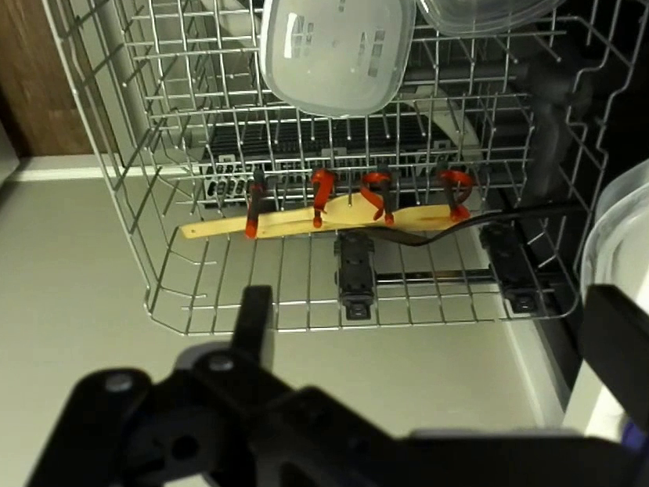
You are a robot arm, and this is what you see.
Out of the surface at 3,445 and the bowl @ 336,47, which is closer in? Tell me briefly.
The bowl @ 336,47.

Distance of the surface at 544,405 from the lens? (Unit: millimeters) Tell me briefly.
About 769 millimetres from the camera.

Say whether the surface at 382,132 is located less than 300 millimetres from the camera that shot this. Answer yes or no.
no

